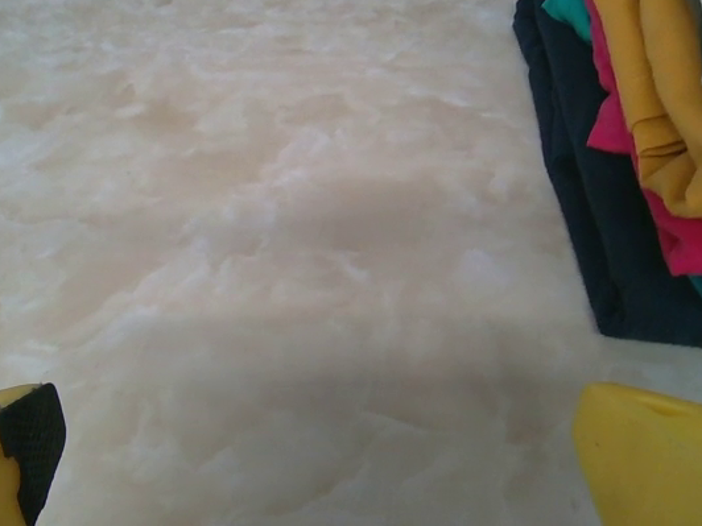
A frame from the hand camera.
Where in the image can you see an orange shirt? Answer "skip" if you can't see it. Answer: [652, 65]
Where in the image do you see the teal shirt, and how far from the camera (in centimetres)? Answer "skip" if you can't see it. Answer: [568, 9], 27 centimeters
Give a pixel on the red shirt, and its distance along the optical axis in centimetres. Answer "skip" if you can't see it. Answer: [672, 237], 16 centimeters
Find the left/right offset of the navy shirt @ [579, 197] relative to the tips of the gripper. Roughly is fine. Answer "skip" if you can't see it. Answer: Approximately 11 centimeters to the right.
